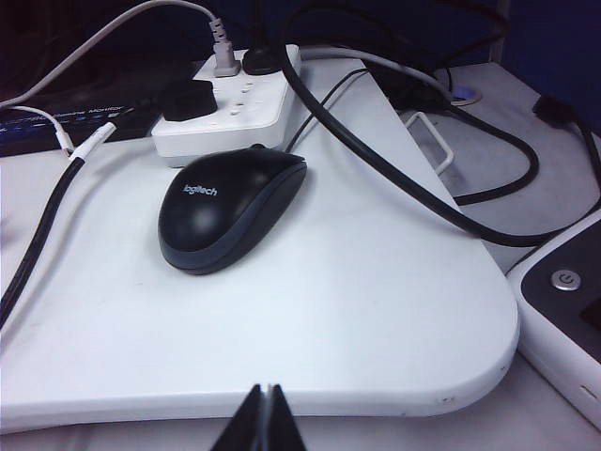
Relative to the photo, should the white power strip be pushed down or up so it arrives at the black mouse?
down
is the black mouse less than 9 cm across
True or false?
true
